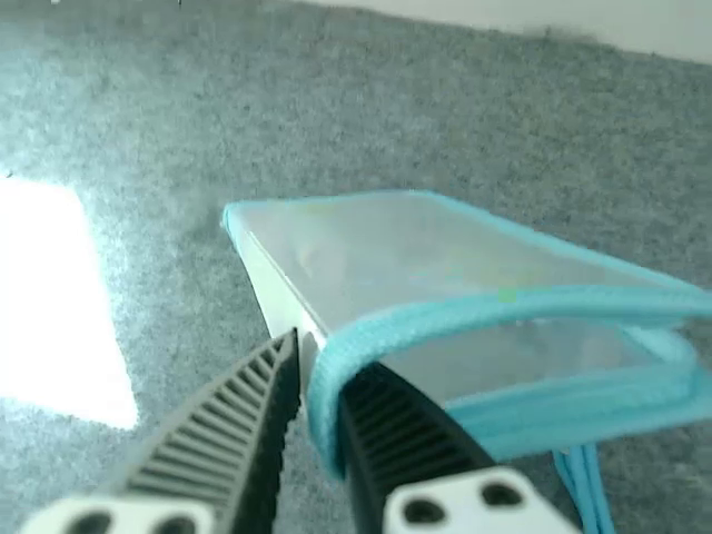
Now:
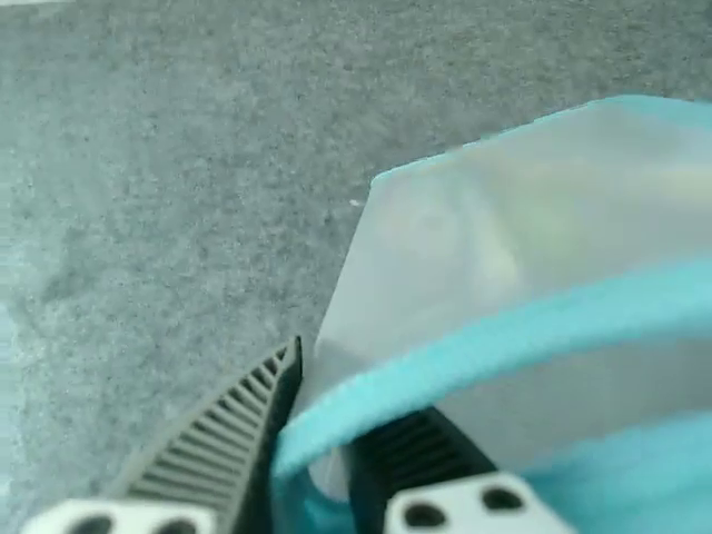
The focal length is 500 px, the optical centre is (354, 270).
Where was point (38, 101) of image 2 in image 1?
[244, 86]
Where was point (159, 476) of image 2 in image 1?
on the gripper
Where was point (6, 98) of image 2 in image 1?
[217, 74]
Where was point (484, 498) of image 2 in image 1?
on the gripper
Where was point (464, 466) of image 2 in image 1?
on the gripper
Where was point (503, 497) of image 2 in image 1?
on the gripper
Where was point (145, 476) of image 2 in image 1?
on the gripper
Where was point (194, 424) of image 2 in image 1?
on the gripper
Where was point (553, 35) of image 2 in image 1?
out of view
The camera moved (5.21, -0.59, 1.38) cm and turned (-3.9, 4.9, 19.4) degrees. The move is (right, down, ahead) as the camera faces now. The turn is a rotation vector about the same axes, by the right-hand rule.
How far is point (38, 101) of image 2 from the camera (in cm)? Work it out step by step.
Match in image 1: (244, 86)
Lens distortion: small
With the camera's turn undone = (244, 86) rotated by (3.9, -4.9, -19.4) degrees = (131, 99)
Shift in x = 131 − 38 = 93 px
Pixels from centre = 131 − 354 = -223 px
Depth = (focal length × move right − pixels from centre × move ahead) / shift = (500 × 5.21 − (-223) × 1.38) / 93 = (2605 − (-307.74)) / 93 = 2912.74 / 93 = 31.3 cm
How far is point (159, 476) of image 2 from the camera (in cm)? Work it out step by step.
Match in image 1: it moves with the camera, so can't triangulate
Estimated depth ≈ 8.2 cm
